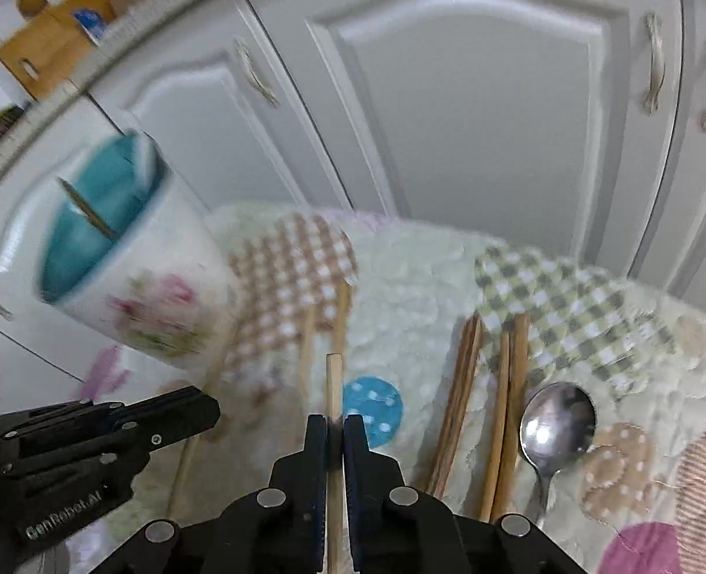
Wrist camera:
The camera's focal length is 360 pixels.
the spot at [139, 385] depth estimate (millimeters): 245
far object the spot at [378, 237] vs the spot at [424, 330]: spot at [378, 237]
the spot at [571, 508] observed depth (millimeters): 119
